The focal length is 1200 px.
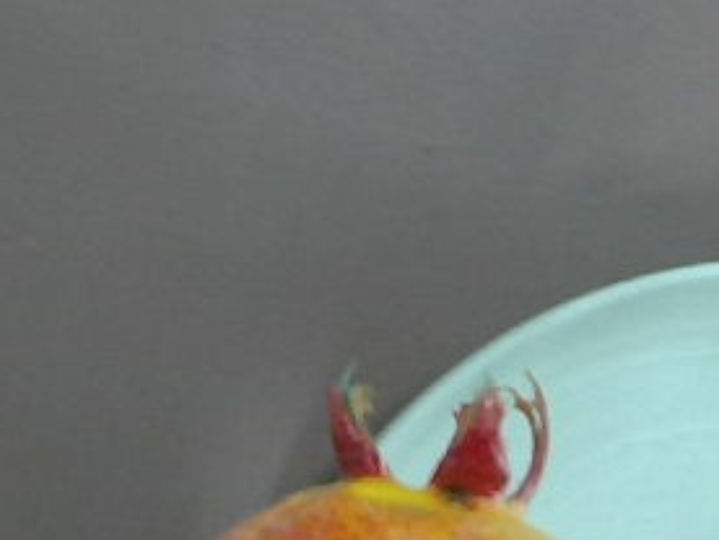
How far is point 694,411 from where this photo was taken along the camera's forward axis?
0.928 ft

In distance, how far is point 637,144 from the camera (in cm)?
29.1

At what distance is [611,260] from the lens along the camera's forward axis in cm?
29.0

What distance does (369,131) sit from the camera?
0.923 ft

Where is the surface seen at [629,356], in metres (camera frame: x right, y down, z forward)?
(0.060, 0.019, 0.273)

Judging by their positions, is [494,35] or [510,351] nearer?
[510,351]

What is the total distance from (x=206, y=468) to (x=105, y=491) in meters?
0.023

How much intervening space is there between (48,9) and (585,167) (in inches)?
5.20

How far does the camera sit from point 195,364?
0.905 ft

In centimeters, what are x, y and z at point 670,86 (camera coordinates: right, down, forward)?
(7.5, -4.5, 29.2)

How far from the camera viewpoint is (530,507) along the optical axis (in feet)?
0.912

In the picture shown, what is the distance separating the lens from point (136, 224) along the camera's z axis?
0.273m

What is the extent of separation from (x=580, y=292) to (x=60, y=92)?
13.0 cm

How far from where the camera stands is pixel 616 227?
0.290 metres

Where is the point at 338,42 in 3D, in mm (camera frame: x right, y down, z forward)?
(-5, -54, 280)

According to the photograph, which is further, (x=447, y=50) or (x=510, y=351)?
(x=447, y=50)

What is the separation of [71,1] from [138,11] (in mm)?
16

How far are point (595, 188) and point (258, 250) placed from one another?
82 mm

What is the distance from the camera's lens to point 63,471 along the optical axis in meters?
0.272

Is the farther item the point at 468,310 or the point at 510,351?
the point at 468,310
